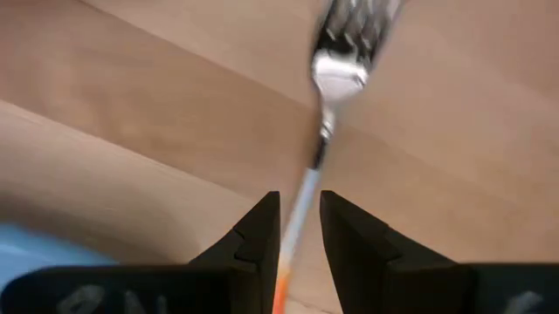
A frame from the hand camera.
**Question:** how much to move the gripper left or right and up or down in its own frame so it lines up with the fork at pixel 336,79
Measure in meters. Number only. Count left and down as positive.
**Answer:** -0.012, -0.046

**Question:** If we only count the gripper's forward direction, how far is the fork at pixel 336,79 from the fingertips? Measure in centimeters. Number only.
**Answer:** 1.8

